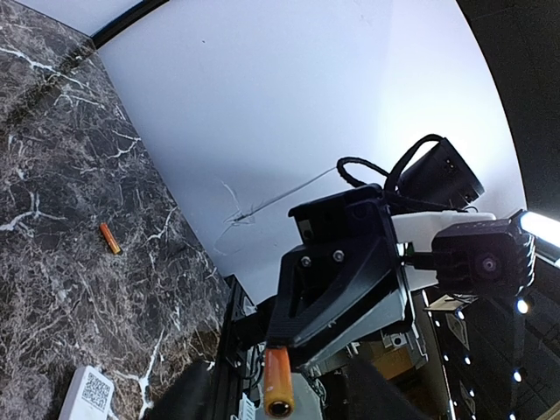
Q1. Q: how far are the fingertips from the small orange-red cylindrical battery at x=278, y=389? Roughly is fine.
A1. 1 cm.

